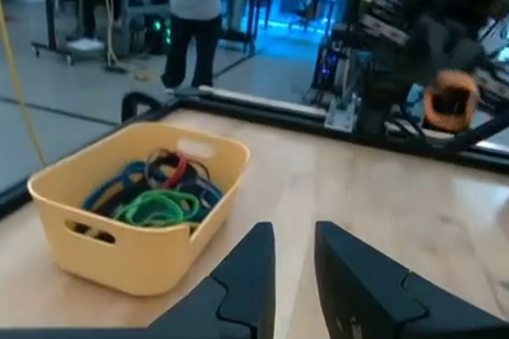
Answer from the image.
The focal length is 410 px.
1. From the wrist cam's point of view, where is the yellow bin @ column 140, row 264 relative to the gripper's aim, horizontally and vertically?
3.8 in left, then 4.9 in down
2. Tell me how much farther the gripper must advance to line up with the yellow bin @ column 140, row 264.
around 6.7 in
